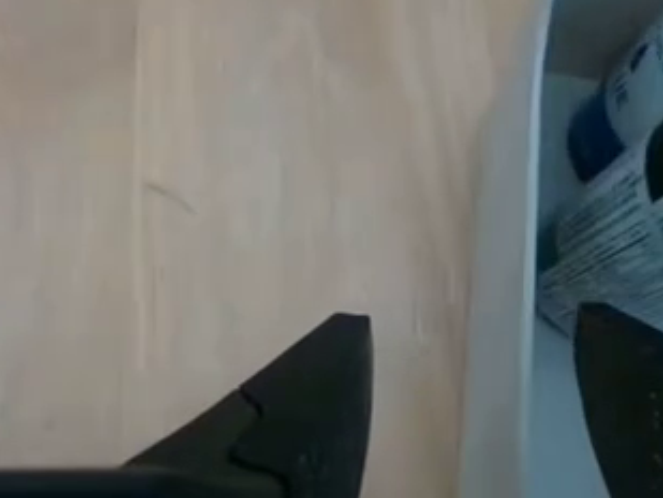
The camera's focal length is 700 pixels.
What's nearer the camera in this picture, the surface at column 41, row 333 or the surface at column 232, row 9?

It's the surface at column 41, row 333.

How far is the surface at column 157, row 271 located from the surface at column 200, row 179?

Close to 2.4 cm.

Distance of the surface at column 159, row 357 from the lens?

Roughly 15.7 cm.

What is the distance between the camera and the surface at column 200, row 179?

I'd estimate 17.0 cm.

